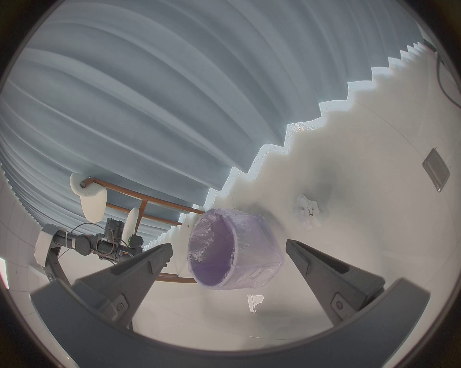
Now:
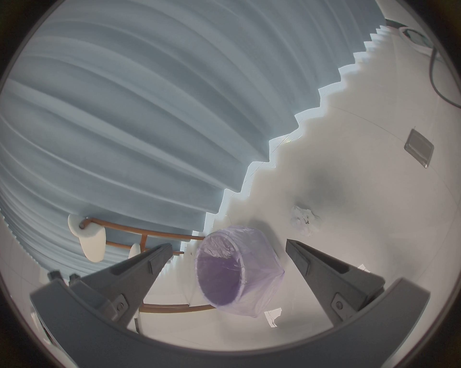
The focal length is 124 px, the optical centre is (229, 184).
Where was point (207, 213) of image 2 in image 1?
[211, 189]
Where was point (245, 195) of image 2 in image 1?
[251, 177]
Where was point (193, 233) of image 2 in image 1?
[193, 206]
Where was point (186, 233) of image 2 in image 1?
[186, 205]
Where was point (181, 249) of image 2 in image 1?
[179, 220]
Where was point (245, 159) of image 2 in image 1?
[258, 139]
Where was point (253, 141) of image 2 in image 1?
[270, 120]
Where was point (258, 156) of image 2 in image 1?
[273, 138]
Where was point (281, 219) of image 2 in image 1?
[284, 206]
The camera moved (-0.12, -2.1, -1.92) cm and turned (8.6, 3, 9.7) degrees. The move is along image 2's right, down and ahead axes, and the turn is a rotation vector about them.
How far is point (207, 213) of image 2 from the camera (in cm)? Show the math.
Match in image 1: (211, 189)
Lens distortion: small
Without the rotation = (211, 189) rotated by (-8.6, -3, -9.7) degrees = (207, 212)
Parallax in y = 212 − 213 = -1 px, too small to triangulate
Depth ≈ 87.9 cm
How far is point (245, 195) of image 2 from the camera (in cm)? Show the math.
Match in image 1: (251, 177)
Lens distortion: small
Without the rotation = (251, 177) rotated by (-8.6, -3, -9.7) degrees = (244, 193)
Parallax in y = 193 − 195 = -2 px, too small to triangulate
Depth ≈ 68.9 cm
